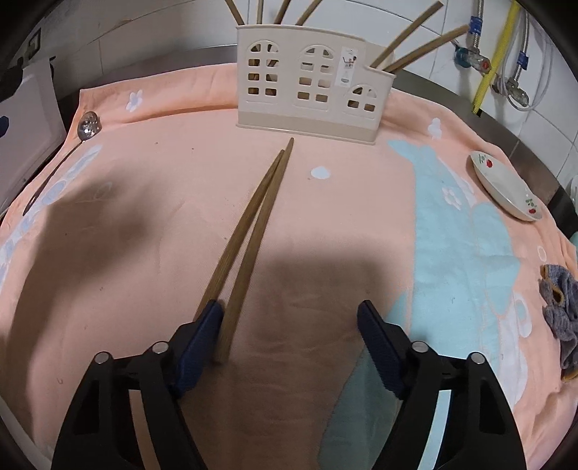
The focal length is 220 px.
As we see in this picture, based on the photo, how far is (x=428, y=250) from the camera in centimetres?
16.2

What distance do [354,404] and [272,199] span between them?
0.513 ft

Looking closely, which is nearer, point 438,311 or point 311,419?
point 311,419

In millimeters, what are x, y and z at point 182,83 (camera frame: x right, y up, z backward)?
(-174, 268, -264)

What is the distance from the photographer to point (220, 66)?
25.4 cm

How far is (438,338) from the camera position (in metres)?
0.116

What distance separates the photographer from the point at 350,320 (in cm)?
12.2

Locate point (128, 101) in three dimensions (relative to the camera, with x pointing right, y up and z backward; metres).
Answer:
(-0.303, 0.273, -0.269)

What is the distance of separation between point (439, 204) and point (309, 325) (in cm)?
20.0

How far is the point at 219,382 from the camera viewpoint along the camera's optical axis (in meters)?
0.095

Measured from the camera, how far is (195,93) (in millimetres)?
274

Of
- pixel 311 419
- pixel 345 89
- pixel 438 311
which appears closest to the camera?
pixel 311 419

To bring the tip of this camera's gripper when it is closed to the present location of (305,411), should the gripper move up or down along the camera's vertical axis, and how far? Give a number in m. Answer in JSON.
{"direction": "down", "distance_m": 0.047}

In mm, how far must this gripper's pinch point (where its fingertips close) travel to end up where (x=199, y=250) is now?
71

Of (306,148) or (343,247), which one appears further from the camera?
(306,148)

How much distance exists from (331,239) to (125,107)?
0.441m

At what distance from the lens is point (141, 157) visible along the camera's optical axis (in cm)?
21.1

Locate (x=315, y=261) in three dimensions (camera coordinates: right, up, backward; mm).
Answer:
(18, -11, -145)

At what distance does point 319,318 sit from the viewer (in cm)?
12.2

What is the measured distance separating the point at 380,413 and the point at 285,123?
0.301m

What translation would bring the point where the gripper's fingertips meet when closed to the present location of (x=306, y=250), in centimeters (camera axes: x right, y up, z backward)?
(1.1, 3.3, -2.1)

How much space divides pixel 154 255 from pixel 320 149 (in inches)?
8.01

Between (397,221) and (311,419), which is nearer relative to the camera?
(311,419)

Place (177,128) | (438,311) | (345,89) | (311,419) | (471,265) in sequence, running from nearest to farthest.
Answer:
(311,419)
(438,311)
(471,265)
(345,89)
(177,128)

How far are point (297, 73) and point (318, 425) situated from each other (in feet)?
1.008

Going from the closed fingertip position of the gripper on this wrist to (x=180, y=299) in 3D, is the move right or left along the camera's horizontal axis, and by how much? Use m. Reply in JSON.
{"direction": "left", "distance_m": 0.066}

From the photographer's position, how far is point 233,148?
225mm
